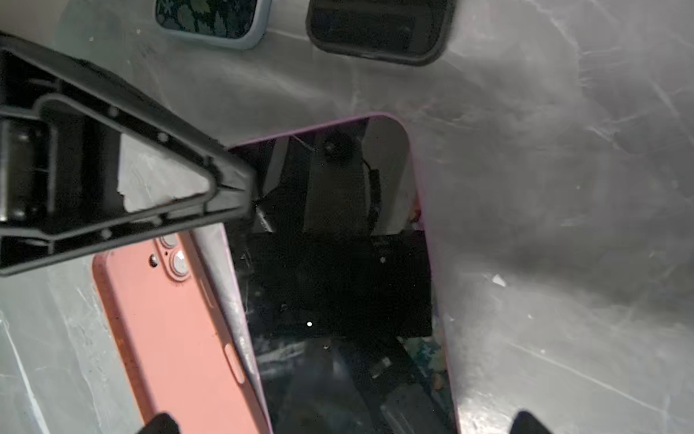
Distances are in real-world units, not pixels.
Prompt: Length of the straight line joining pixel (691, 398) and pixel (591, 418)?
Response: I get 38 mm.

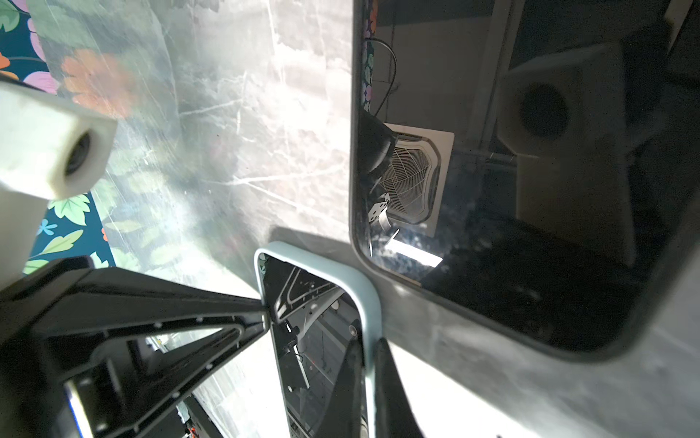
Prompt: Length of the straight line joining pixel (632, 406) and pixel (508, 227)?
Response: I get 50 mm.

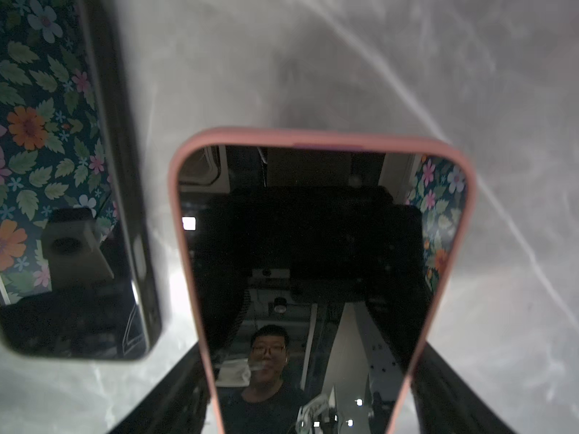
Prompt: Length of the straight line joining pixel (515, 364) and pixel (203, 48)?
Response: I get 204 mm.

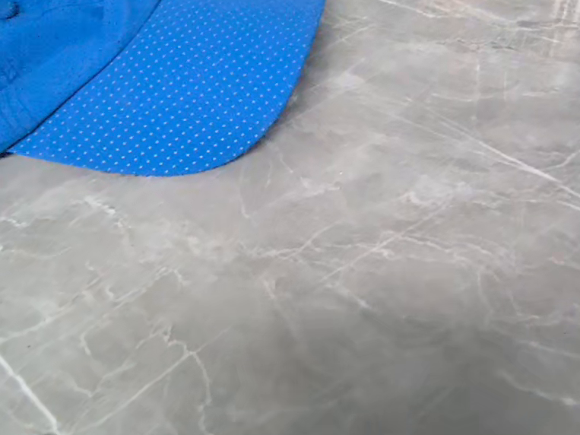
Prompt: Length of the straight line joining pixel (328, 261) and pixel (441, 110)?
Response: I get 99 mm.

